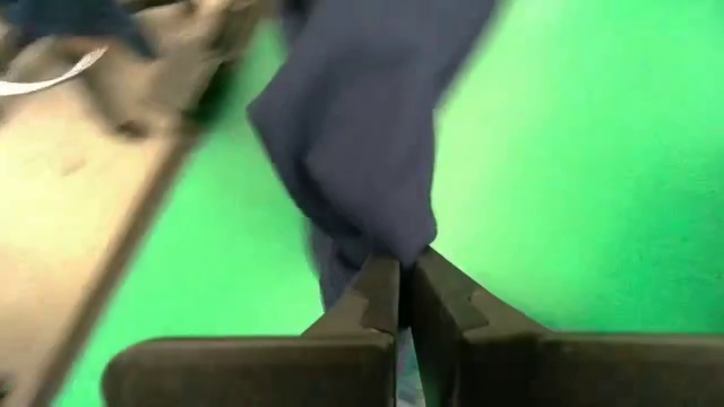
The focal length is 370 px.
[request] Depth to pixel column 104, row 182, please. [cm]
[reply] ~26.9 centimetres
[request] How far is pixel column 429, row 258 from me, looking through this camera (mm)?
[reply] ~91 millimetres
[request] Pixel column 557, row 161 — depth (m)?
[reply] ~0.298 metres
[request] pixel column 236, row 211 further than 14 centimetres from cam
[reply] yes
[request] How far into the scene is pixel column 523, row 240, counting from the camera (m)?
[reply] ~0.299 metres
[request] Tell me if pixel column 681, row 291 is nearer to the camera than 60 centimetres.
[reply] yes
